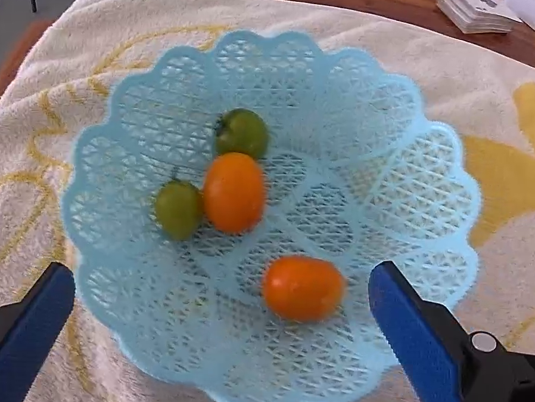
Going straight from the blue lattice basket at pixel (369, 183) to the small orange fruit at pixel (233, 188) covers 9.2cm.
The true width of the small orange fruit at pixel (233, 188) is 3.3cm.
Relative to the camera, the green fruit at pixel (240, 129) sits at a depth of 21.4cm.
